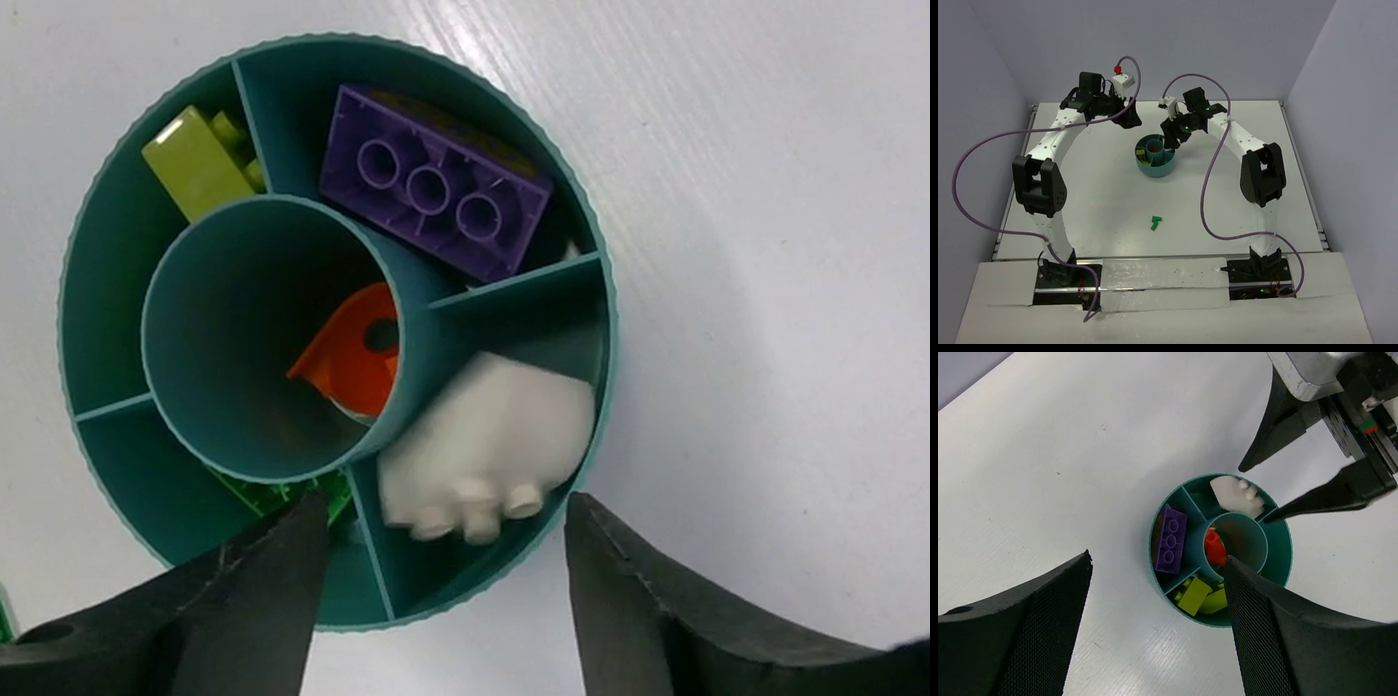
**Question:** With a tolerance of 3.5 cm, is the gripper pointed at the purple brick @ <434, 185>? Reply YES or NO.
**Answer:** YES.

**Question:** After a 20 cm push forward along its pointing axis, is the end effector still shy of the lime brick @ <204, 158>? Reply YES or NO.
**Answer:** NO.

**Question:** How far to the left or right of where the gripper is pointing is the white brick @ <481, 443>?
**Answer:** 0.8 cm right.

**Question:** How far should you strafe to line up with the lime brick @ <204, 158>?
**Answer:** 6.3 cm left.

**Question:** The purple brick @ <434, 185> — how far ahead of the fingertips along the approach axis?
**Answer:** Approximately 9.2 cm.

